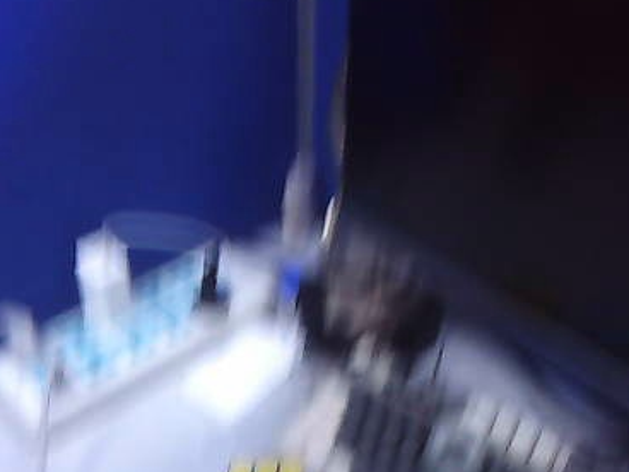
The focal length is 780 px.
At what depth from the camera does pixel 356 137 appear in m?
0.607

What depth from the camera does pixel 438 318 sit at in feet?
2.566

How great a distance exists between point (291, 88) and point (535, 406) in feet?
1.392

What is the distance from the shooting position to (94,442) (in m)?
0.694

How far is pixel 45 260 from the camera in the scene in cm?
75.5

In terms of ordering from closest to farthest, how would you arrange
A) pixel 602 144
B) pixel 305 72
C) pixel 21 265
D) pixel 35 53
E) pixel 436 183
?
pixel 602 144, pixel 436 183, pixel 35 53, pixel 21 265, pixel 305 72

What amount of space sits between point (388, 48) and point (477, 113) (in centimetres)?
8.3

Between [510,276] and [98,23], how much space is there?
408mm

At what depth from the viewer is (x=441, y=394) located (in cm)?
68.3

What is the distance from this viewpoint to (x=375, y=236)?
638 mm

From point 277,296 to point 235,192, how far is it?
0.128 meters

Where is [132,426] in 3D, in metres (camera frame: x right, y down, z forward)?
(-0.168, 0.176, 0.711)

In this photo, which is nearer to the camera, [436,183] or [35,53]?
[436,183]

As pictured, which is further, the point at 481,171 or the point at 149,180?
the point at 149,180

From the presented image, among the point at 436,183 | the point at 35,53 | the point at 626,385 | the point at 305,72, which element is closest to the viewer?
the point at 626,385

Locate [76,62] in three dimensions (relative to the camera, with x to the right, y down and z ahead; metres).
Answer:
(-0.203, -0.147, 0.688)

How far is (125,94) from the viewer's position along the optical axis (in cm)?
73.3

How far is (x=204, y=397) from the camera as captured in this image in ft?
2.404

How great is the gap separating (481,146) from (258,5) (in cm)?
36.1

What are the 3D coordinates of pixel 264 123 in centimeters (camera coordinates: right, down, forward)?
(-5.5, -12.2, 86.4)

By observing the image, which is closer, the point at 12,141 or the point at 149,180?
the point at 12,141

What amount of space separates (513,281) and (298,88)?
417 mm

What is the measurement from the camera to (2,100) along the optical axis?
659mm
